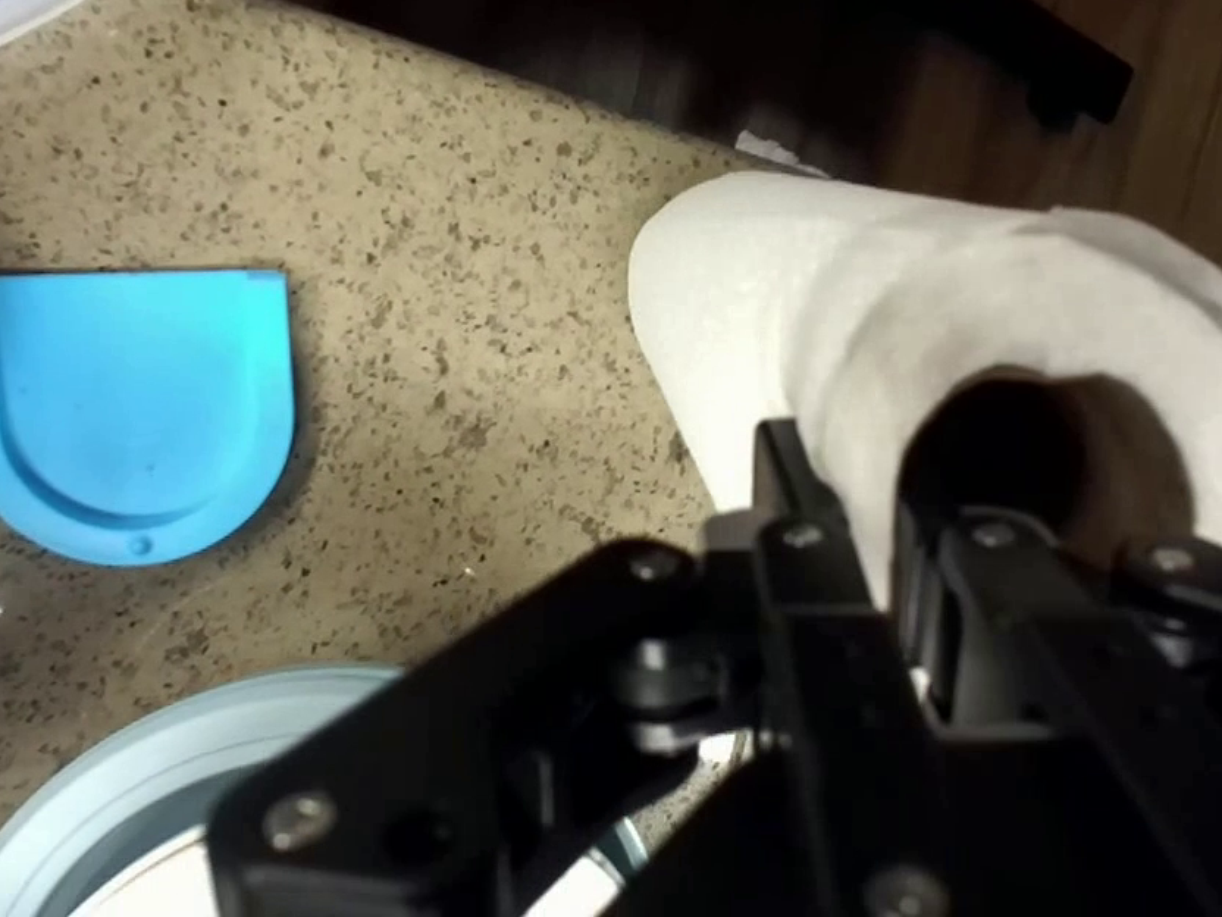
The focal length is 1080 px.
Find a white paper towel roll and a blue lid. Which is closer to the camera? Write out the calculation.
White paper towel roll: at (1034, 294), depth ~ 16.5 cm
Blue lid: at (128, 412), depth ~ 37.7 cm
Compare the depths: 16.5 < 37.7
Closer: white paper towel roll
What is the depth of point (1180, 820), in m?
0.08
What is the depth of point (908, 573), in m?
0.14
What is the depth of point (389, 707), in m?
0.10
